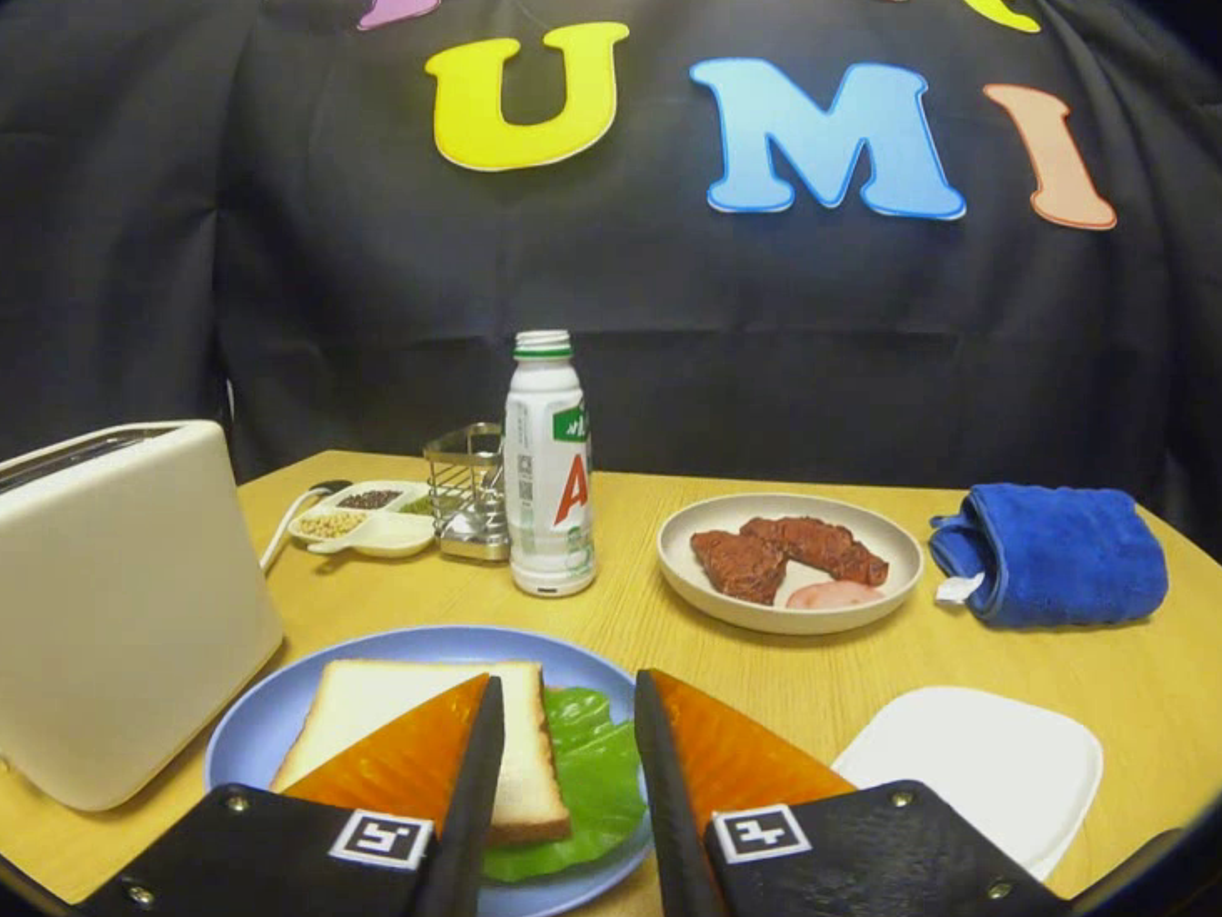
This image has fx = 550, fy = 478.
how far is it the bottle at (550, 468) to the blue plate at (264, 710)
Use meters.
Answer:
Close to 0.247 m.
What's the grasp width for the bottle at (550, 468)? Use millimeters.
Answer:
Close to 58 mm.
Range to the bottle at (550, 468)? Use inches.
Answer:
Somewhere near 14.4 in.
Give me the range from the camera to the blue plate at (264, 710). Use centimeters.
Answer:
Its depth is about 22.2 cm.
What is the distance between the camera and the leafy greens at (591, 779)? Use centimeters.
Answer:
It's 18.5 cm away.
